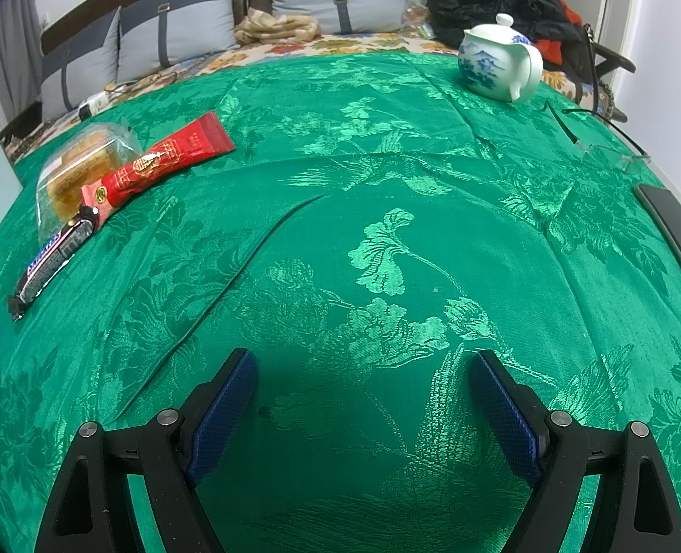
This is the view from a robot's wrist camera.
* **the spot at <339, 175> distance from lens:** 0.191 metres
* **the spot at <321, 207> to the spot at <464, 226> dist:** 0.081 metres
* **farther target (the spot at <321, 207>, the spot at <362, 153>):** the spot at <362, 153>
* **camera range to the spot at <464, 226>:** 0.158 metres
